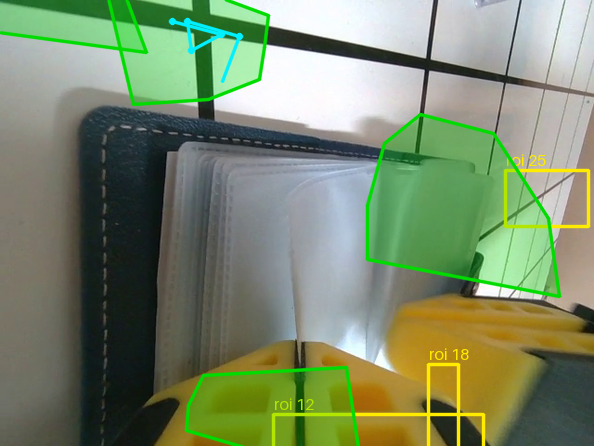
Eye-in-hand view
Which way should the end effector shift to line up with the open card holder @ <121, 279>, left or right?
Left
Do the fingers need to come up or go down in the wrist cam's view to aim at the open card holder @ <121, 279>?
Up
